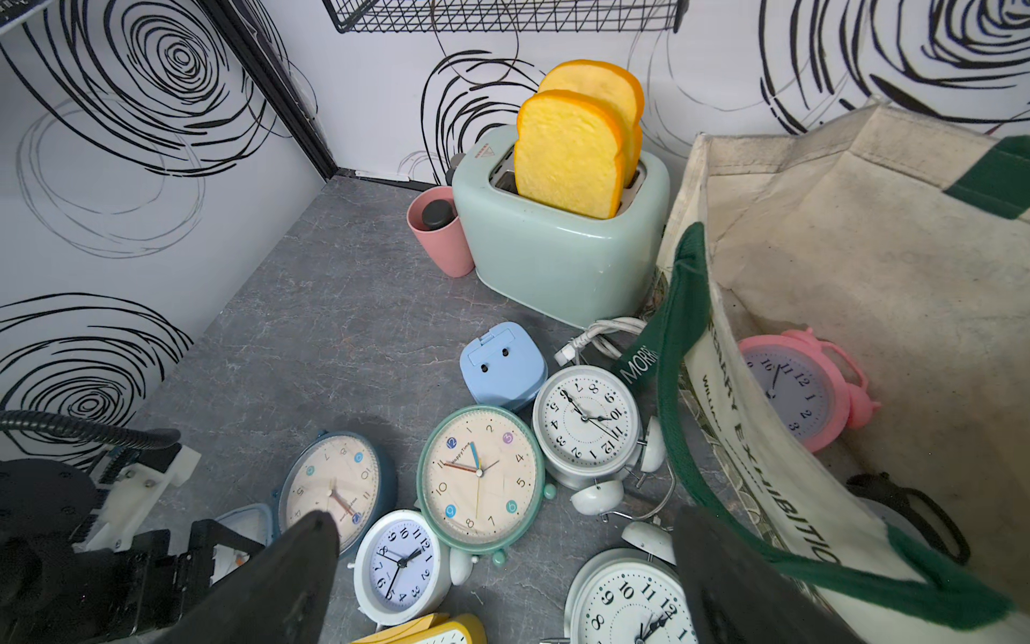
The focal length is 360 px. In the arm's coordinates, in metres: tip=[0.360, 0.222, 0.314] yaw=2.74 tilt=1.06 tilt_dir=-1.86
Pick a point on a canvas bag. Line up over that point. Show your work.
Canvas bag: at (802, 220)
Going straight down, the gripper lands at: (568, 564)
Error right in the picture ≈ 0.234 m
Error up in the picture ≈ 0.239 m
Picture right, in the arm's axes = (cos(yaw), sin(yaw)) = (cos(2.74), sin(2.74)) = (-0.920, 0.391)
Picture up, in the arm's axes = (-sin(yaw), cos(yaw)) = (-0.391, -0.920)
Move = error right · picture right + error up · picture up = 0.234 · (-0.920, 0.391) + 0.239 · (-0.391, -0.920) = (-0.309, -0.128) m
Goal = tip + move = (0.360, 0.222) + (-0.309, -0.128) = (0.051, 0.094) m
Distance to move = √((-0.309)² + (-0.128)²) = 0.334 m
Lined up before moving (within 0.02 m)? 0.334 ≥ 0.02, so no
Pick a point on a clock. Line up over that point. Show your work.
Clock: at (817, 403)
Going straight down, the gripper lands at: (568, 564)
Error right in the picture ≈ 0.233 m
Error up in the picture ≈ 0.113 m
Picture right, in the arm's axes = (cos(yaw), sin(yaw)) = (cos(2.74), sin(2.74)) = (-0.920, 0.391)
Picture up, in the arm's axes = (-sin(yaw), cos(yaw)) = (-0.391, -0.920)
Move = error right · picture right + error up · picture up = 0.233 · (-0.920, 0.391) + 0.113 · (-0.391, -0.920) = (-0.259, -0.013) m
Goal = tip + move = (0.360, 0.222) + (-0.259, -0.013) = (0.101, 0.209) m
Distance to move = √((-0.259)² + (-0.013)²) = 0.259 m
Lined up before moving (within 0.02 m)? 0.259 ≥ 0.02, so no
